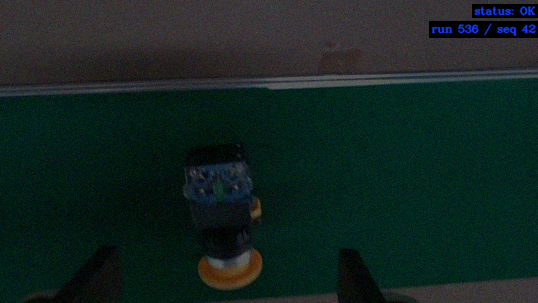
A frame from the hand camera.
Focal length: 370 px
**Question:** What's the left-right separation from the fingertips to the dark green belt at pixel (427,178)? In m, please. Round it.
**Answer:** Right by 0.12 m

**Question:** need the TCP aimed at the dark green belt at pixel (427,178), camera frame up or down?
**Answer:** Up

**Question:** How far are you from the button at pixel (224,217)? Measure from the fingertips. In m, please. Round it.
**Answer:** Approx. 0.03 m

